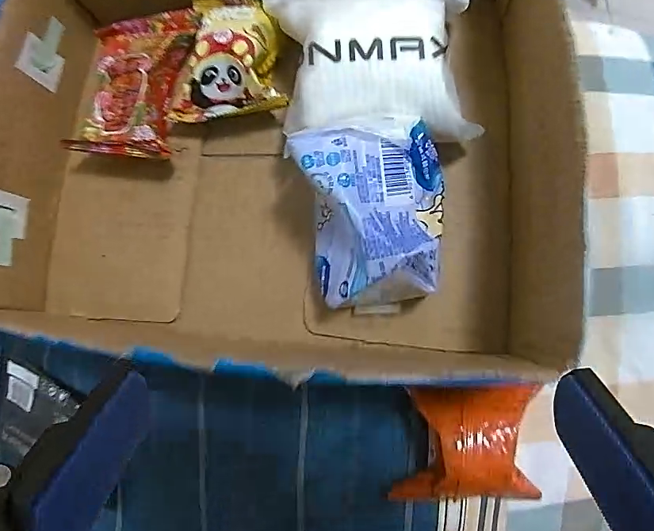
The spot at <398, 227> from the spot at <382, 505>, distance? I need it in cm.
~16.9 cm
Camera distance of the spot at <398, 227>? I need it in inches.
It's roughly 9.1 in from the lens.
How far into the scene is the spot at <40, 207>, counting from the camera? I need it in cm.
The camera is 31.0 cm from the spot at <40, 207>.
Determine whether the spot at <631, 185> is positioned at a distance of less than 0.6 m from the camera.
yes
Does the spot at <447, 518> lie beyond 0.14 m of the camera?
yes
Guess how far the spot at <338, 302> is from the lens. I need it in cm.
About 24.8 cm from the camera.
